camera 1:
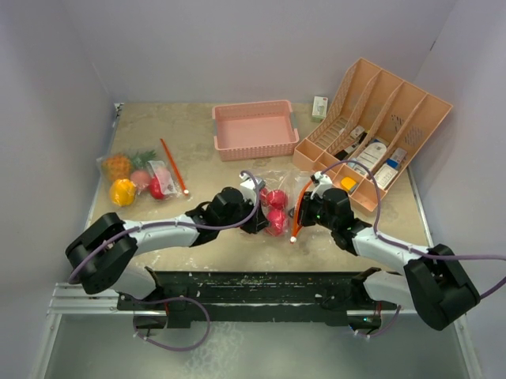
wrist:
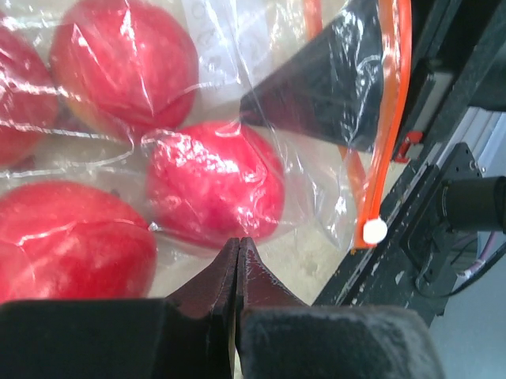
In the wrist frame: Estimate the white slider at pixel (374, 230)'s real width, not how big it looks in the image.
Something like 16 mm.
